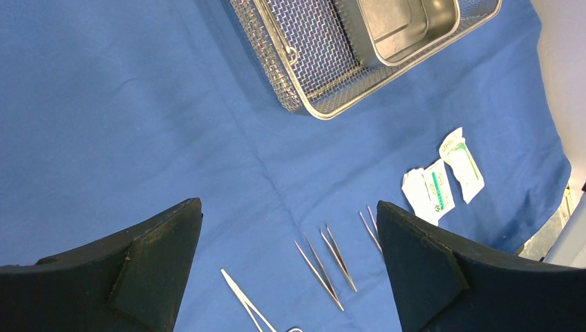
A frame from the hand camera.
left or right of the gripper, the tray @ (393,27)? Right, that's it.
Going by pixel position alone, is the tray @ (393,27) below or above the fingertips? In the photo, the tray @ (393,27) is above the fingertips.
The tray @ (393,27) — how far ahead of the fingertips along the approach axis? About 32.5 centimeters along the axis.
